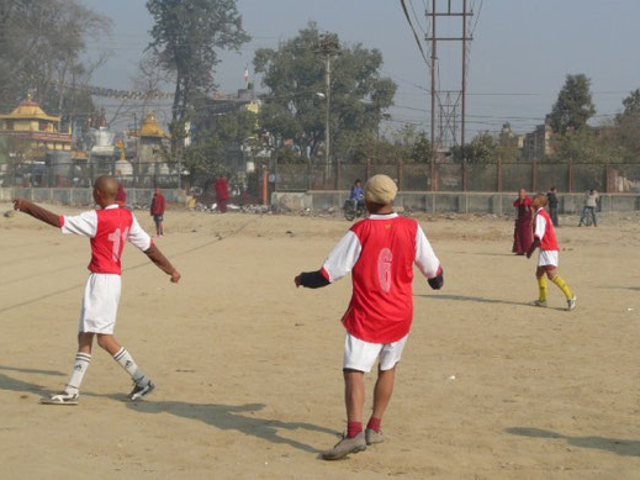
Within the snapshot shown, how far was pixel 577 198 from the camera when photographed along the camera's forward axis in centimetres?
4084

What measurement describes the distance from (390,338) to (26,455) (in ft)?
7.34

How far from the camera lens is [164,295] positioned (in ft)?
48.7

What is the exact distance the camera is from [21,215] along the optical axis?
36.7 metres

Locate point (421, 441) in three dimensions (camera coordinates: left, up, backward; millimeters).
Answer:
(-649, -1289, -6396)

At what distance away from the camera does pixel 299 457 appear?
19.7 ft

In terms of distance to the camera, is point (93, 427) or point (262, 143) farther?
point (262, 143)

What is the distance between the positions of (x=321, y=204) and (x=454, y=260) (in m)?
22.5

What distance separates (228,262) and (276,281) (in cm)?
443

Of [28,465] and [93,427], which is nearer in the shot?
[28,465]

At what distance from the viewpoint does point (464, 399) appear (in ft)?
25.4

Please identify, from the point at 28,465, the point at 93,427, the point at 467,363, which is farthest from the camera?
the point at 467,363

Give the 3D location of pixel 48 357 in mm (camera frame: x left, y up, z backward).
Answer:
(2580, -1115, -9576)

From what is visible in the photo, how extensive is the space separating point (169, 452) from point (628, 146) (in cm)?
6670

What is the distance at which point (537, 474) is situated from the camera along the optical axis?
563 cm

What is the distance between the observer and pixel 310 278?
599 cm

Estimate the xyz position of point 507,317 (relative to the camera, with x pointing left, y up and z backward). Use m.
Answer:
(-2.39, -0.99, -12.66)

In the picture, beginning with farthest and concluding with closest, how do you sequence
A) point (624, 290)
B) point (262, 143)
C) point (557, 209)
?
point (262, 143), point (557, 209), point (624, 290)

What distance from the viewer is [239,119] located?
78.5 metres

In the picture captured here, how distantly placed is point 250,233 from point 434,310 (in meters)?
19.9

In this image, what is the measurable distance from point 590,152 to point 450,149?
8134 mm

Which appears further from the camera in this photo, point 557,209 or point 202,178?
point 202,178

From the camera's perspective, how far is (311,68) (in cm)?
7523
